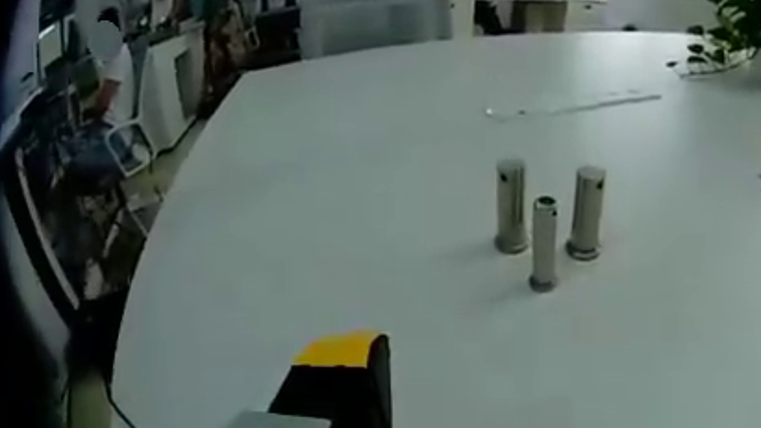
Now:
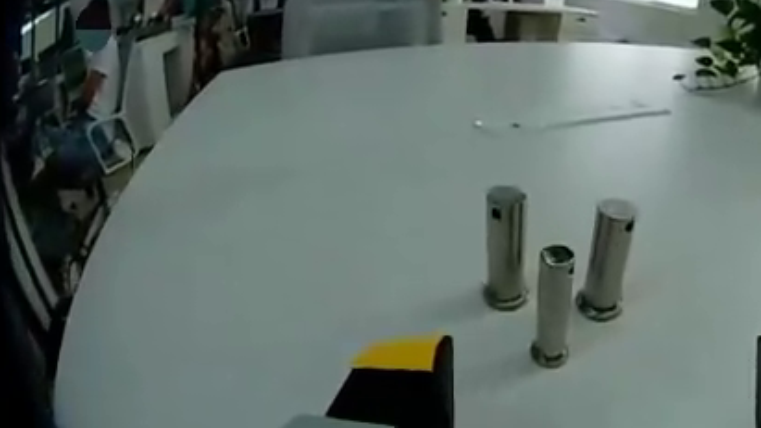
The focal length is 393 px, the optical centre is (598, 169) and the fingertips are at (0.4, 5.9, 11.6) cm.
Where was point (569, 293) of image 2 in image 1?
[554, 234]
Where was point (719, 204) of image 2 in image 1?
[695, 176]
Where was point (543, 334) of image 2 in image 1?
[536, 267]
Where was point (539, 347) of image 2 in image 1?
[534, 277]
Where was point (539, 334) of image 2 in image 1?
[534, 268]
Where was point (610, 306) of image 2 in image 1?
[590, 249]
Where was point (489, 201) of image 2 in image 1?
[498, 169]
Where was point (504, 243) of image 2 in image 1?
[509, 201]
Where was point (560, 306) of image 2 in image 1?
[548, 241]
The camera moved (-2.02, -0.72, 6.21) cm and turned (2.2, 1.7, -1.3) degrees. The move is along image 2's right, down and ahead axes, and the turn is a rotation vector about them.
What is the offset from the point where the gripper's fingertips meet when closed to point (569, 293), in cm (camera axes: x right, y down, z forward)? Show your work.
In image 1: (554, 234)
Lens distortion: too large to triangulate
Estimated depth ~ 15.2 cm
Right of the camera ~ -1.2 cm
Down from the camera ~ 5.0 cm
Offset = (right, down, depth) - fingertips = (-1.2, 5.0, 15.2) - (0.4, 5.9, 11.6) = (-1.6, -0.9, 3.6) cm
If I closed now, would that point be between the fingertips? no
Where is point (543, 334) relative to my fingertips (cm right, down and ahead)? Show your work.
In image 1: (536, 267)
Lens distortion: too large to triangulate
Estimated depth ~ 16.0 cm
Right of the camera ~ -2.4 cm
Down from the camera ~ 7.2 cm
Offset = (right, down, depth) - fingertips = (-2.4, 7.2, 16.0) - (0.4, 5.9, 11.6) = (-2.8, 1.3, 4.4) cm
If I closed now, would that point be between the fingertips? no
